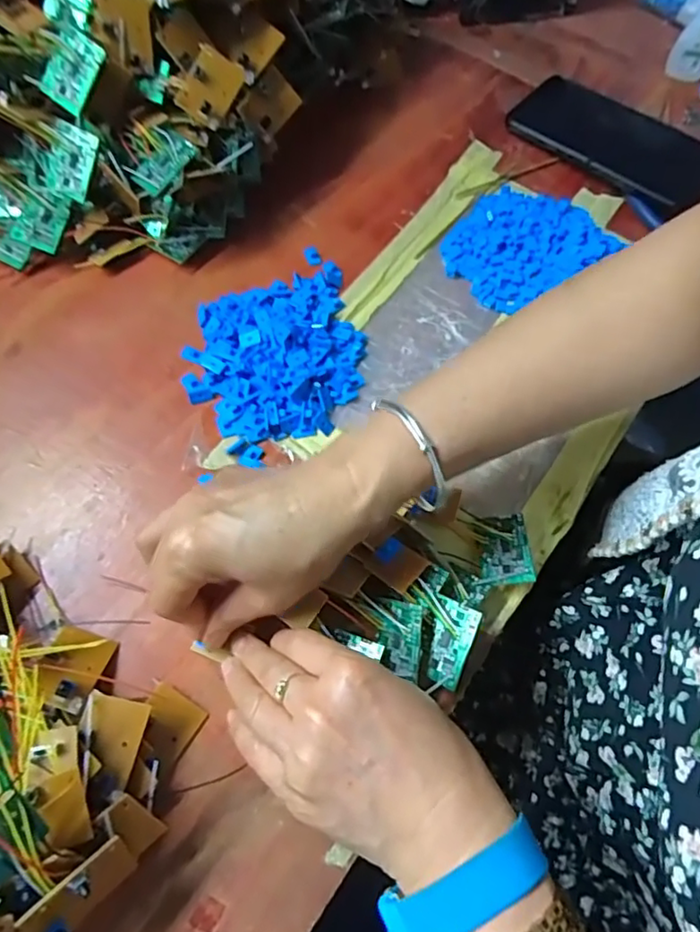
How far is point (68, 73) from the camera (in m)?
0.38
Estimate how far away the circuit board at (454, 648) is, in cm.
31.9
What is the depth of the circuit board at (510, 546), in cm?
35.1
